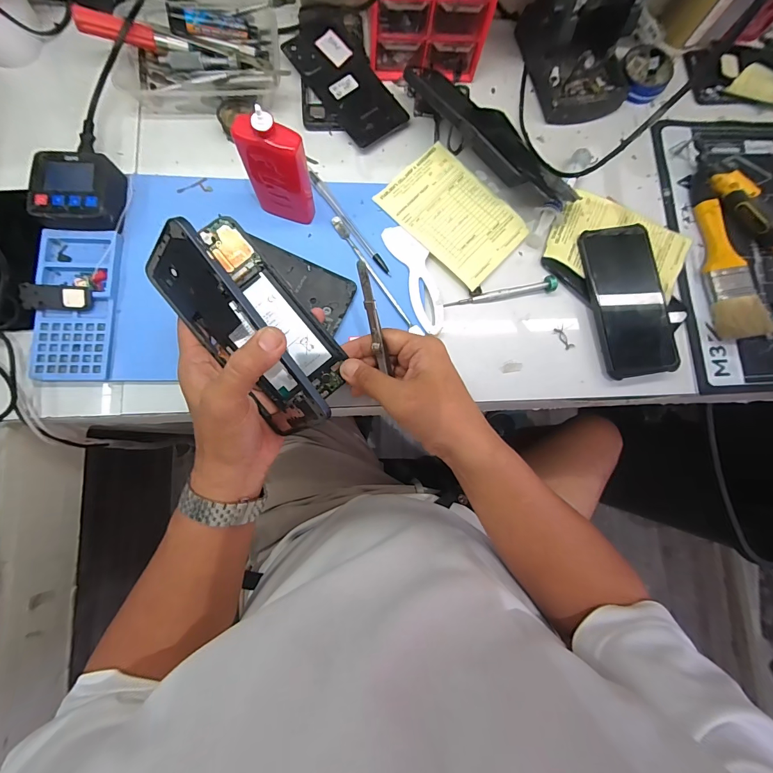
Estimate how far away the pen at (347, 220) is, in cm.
39.5
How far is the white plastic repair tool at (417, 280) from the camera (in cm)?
39.3
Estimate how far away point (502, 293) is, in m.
0.394
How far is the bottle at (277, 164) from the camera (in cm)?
34.3
